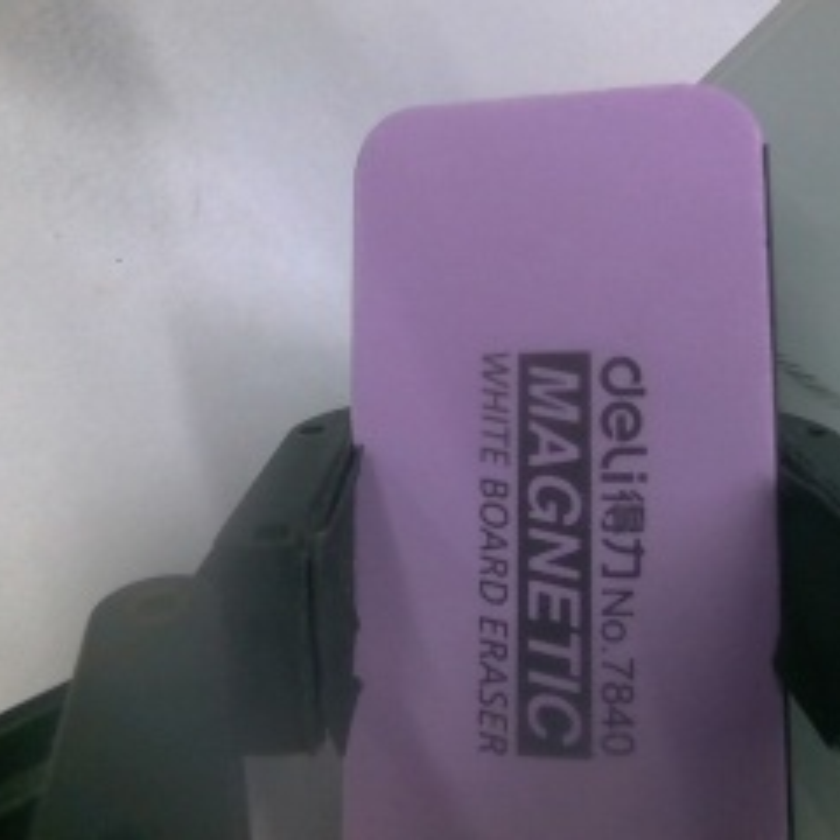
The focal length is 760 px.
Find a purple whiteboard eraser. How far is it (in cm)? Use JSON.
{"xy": [572, 712], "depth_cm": 7.3}
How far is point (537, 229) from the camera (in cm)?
8.0
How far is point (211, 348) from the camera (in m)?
0.15
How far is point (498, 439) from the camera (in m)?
0.08
